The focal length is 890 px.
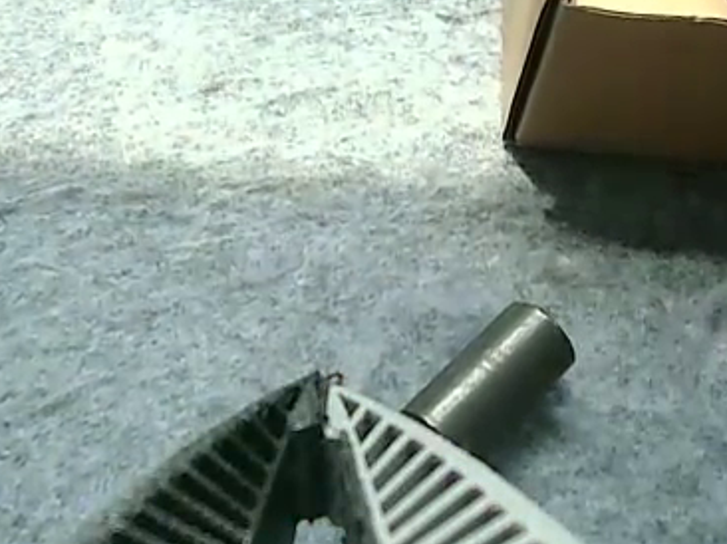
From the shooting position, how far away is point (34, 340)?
190 mm

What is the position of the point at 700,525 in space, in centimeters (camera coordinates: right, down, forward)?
(6.6, 5.0, 17.7)

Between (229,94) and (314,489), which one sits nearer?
(314,489)

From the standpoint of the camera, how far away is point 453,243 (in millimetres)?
206

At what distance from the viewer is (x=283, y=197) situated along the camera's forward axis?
0.689 feet

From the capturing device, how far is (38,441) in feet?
0.591

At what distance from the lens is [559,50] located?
0.186 metres

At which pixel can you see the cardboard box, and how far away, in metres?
(700, 82), 0.192 metres

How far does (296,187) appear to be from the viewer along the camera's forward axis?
212 millimetres

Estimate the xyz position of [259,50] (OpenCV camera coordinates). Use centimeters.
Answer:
(-2.7, -5.7, 23.2)

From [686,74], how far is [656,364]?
0.062 meters

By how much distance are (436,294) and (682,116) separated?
0.070 meters

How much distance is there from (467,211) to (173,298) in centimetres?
7.0

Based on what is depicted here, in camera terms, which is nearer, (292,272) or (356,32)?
(292,272)

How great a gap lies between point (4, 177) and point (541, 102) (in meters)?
0.125

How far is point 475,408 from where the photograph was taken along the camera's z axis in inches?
6.73

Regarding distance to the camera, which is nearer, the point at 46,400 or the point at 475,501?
the point at 475,501

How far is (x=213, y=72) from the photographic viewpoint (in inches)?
8.96
